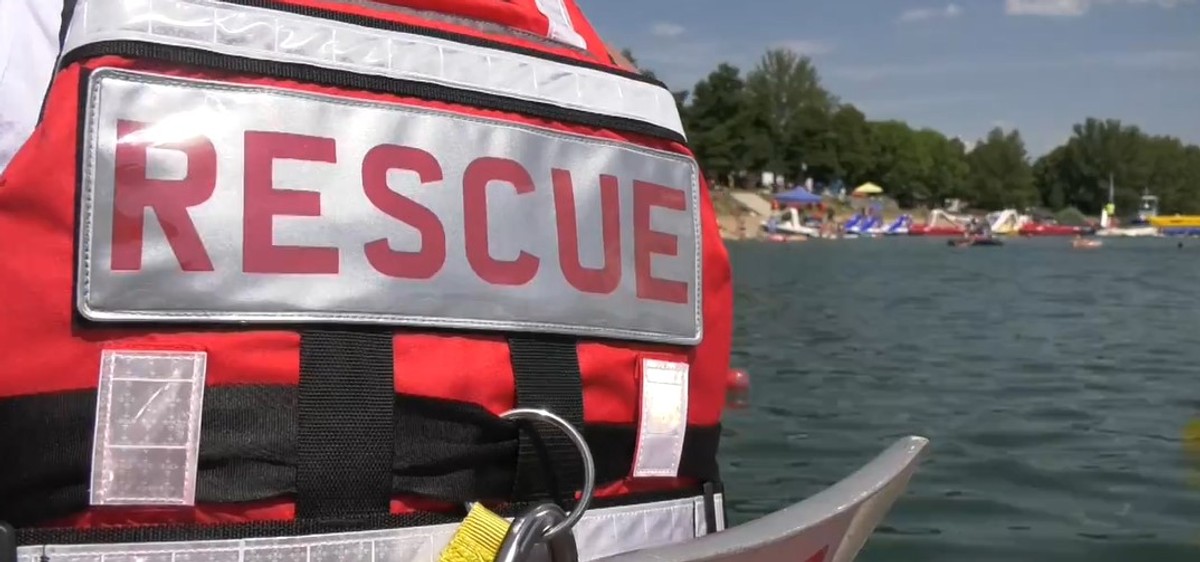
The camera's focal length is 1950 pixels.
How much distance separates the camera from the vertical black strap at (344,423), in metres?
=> 0.812
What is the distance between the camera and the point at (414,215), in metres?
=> 0.843
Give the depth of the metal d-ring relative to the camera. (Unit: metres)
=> 0.862
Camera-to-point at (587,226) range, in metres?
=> 0.897
